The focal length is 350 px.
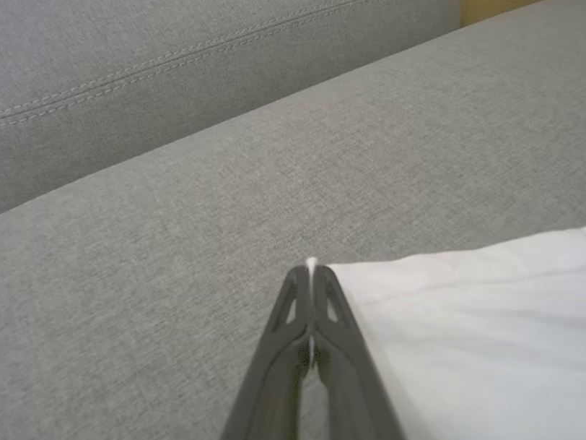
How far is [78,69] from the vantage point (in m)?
0.251

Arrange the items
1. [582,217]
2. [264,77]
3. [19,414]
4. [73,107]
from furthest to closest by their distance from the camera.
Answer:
[264,77], [73,107], [582,217], [19,414]

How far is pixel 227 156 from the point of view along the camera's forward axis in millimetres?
159

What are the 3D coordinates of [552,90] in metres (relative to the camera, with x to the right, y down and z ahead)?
(0.134, -0.067, 0.178)

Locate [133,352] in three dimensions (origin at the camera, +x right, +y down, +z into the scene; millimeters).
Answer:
(-48, 40, 106)

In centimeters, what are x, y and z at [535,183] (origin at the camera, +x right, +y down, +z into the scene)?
(10.0, -1.5, 14.1)

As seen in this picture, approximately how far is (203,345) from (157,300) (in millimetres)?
23

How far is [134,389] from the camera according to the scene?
0.100m

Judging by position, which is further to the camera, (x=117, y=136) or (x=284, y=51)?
(x=284, y=51)

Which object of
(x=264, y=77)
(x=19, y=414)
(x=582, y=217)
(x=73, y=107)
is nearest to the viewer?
(x=19, y=414)

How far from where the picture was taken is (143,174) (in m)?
0.159

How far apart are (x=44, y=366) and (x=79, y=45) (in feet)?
0.765

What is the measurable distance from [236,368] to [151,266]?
4.8cm

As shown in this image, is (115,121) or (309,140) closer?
(309,140)

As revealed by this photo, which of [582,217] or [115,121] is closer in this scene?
[582,217]

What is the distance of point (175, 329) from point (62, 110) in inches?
8.38

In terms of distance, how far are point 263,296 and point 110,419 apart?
0.180 ft

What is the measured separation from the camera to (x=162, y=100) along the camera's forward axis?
27.8cm

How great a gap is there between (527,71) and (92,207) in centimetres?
22.7

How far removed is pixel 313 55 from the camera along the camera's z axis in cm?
32.7

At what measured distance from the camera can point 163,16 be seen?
0.274 m

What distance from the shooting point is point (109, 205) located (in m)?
0.147

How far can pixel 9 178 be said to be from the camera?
24.8cm
